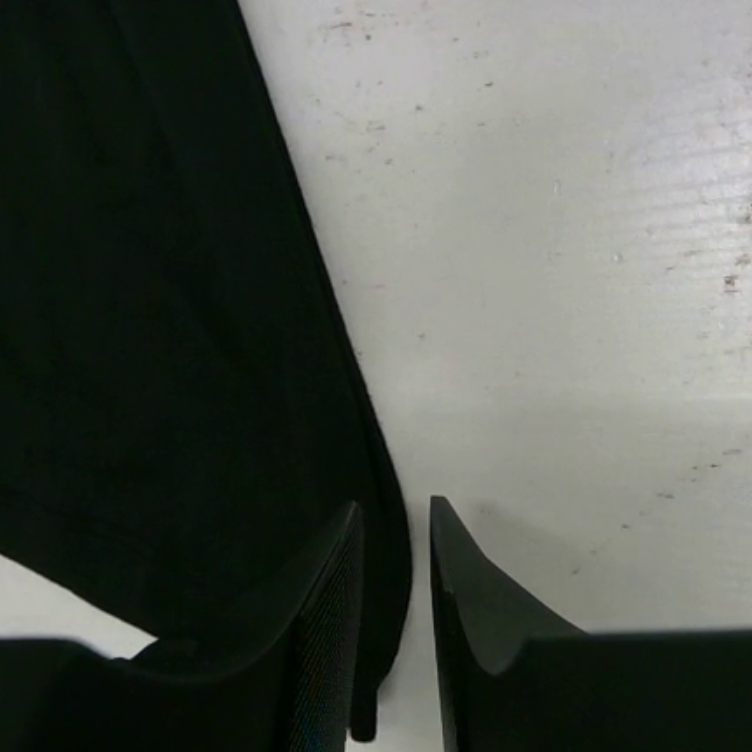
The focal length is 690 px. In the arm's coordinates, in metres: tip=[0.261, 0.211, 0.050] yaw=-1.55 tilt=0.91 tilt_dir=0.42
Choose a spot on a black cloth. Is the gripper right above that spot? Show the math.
Black cloth: pixel (109, 385)
Spot straight below the gripper: (457, 492)
Offset right in the picture: about -0.120 m
Offset up in the picture: about 0.030 m
Picture right, in the arm's axes = (cos(yaw), sin(yaw)) = (cos(-1.55), sin(-1.55)) = (0.021, -1.000)
Picture up, in the arm's axes = (-sin(yaw), cos(yaw)) = (1.000, 0.021)
Move = offset right * picture right + offset up * picture up = -0.120 * (0.021, -1.000) + 0.030 * (1.000, 0.021) = (0.027, 0.121) m
New position = tip + move = (0.261, 0.211) + (0.027, 0.121) = (0.288, 0.332) m
Distance to move = sqrt(0.027^2 + 0.121^2) = 0.124 m
Lined up (within 0.02 m)? 0.124 >= 0.02, so no
